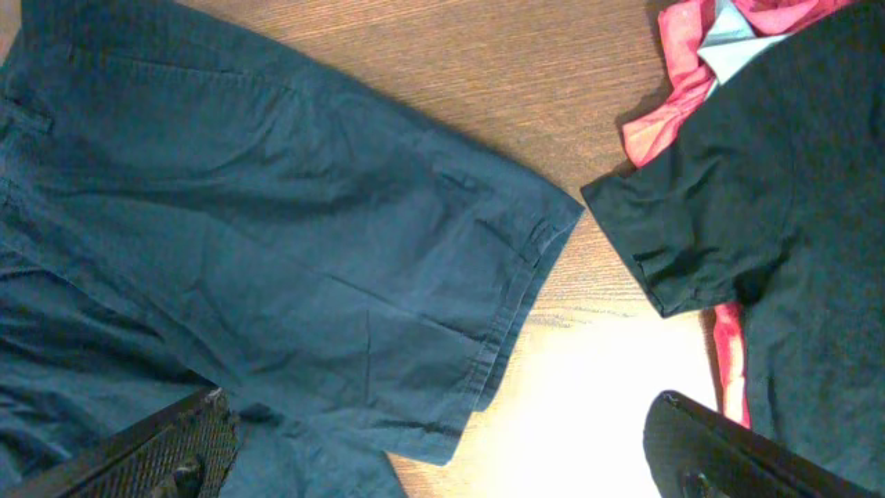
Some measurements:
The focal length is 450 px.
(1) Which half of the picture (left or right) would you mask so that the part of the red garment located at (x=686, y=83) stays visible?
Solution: left
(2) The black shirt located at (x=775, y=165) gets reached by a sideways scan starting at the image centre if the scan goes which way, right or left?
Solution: right
